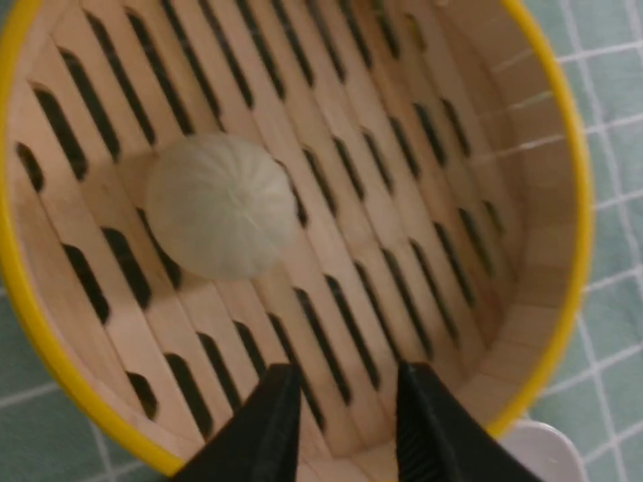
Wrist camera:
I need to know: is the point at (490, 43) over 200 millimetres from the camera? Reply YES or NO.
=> YES
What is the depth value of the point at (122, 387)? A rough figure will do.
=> 218 millimetres
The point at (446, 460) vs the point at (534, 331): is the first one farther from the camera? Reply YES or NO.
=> NO
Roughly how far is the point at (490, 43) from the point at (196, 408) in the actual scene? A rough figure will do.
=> 196 millimetres
